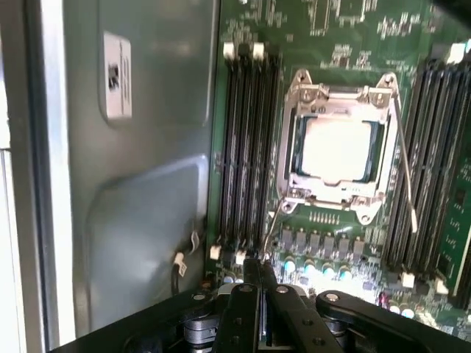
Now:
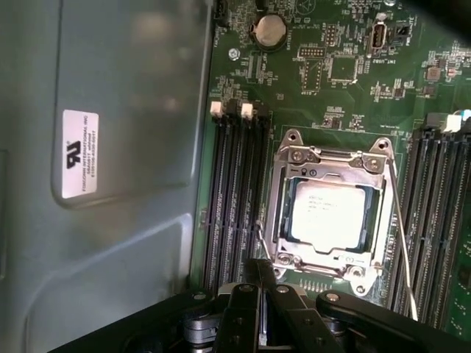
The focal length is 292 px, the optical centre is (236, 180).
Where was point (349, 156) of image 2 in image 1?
[356, 92]
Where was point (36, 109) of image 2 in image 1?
[84, 28]
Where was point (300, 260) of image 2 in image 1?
[310, 194]
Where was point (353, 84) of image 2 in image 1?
[361, 22]
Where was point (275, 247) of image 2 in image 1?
[287, 183]
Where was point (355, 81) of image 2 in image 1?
[362, 18]
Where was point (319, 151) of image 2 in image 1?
[327, 89]
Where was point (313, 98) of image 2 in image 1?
[321, 38]
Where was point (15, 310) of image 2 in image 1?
[79, 209]
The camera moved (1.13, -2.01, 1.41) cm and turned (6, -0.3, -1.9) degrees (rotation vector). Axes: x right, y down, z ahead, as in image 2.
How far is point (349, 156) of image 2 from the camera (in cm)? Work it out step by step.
Match in image 1: (356, 92)
Lens distortion: small
With the camera's turn undone = (356, 92) rotated by (-6, 0.3, 1.9) degrees = (357, 128)
Parallax in y = 128 - 156 = -28 px
Pixels from centre = 128 - 180 = -52 px
Depth = (focal length * move down - pixels from centre * move ahead) / parallax = (292 * (-2.01) - (-52) * 1.41) / (-28) = (-586.92 - (-73.32)) / (-28) = -513.6 / (-28) = 18.3 cm
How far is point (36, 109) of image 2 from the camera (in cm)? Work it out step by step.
Match in image 1: (84, 28)
Lens distortion: small
With the camera's turn undone = (84, 28) rotated by (-6, 0.3, 1.9) degrees = (97, 61)
Parallax in x = 97 - 36 = 61 px
Pixels from centre = 97 - 236 = -139 px
Depth = (focal length * move right - pixels from centre * move ahead) / parallax = (292 * 1.13 - (-139) * 1.41) / 61 = (329.96 - (-195.99)) / 61 = 525.95 / 61 = 8.6 cm
